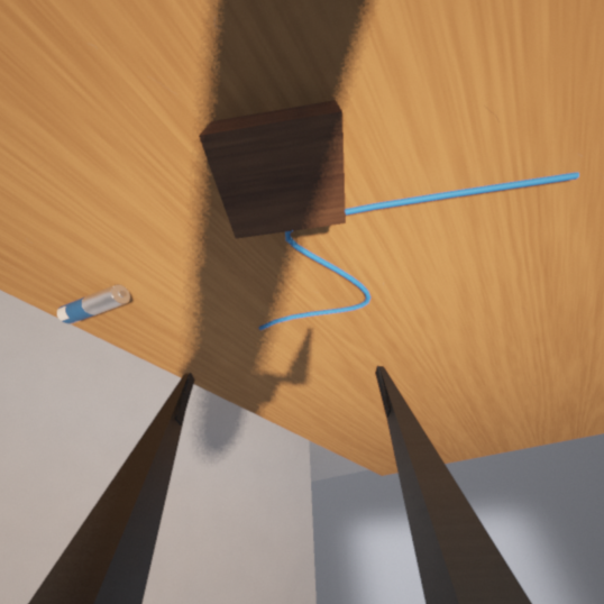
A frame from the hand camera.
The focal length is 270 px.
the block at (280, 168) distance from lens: 15.0 centimeters
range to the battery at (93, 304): 23.6 centimeters
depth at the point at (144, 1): 12.6 centimeters
